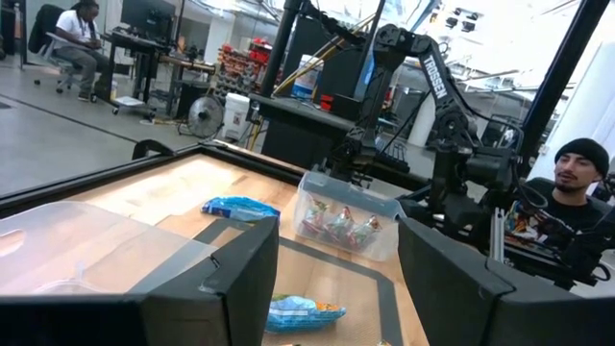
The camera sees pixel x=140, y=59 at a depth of 3.6 meters.
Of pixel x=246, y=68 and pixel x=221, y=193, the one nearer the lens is pixel x=221, y=193.
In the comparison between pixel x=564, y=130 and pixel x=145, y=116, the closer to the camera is pixel x=564, y=130.
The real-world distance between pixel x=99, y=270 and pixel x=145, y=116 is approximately 3.5 meters.
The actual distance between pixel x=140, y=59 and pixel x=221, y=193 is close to 3.8 meters.
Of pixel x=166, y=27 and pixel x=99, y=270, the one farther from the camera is pixel x=166, y=27.
